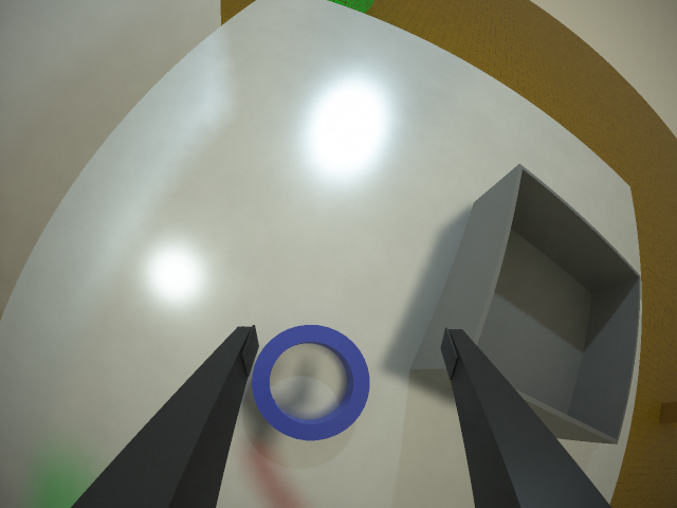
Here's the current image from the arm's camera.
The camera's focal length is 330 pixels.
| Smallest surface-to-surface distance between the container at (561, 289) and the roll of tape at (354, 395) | 52 mm |
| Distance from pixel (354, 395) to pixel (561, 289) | 340 mm |
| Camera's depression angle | 67° |
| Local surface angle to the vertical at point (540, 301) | 90° |
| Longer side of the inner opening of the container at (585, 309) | 256 mm |
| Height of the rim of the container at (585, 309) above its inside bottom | 95 mm |
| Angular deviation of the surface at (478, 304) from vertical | 0° |
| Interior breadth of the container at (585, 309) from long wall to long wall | 227 mm |
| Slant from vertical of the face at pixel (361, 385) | 90° |
